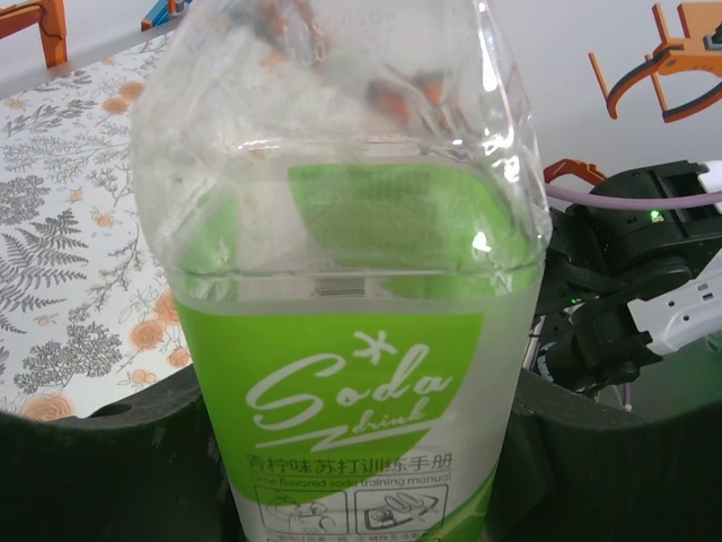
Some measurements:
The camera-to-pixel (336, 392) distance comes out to 6.6 centimetres.
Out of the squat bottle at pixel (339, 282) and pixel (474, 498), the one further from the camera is pixel (474, 498).
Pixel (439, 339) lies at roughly 6.3 centimetres from the camera.
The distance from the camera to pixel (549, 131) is 69.4 centimetres.
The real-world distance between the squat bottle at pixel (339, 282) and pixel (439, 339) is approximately 1.7 centimetres.
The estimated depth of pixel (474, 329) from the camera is 6.3 centimetres.
